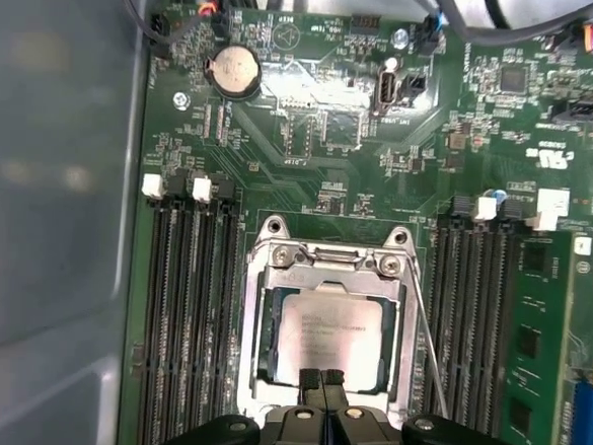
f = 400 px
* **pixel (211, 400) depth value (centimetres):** 17.6
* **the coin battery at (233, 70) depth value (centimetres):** 17.4
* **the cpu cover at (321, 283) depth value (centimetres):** 17.0
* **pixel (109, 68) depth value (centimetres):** 15.4
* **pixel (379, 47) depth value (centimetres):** 17.9
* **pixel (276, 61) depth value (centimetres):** 18.0
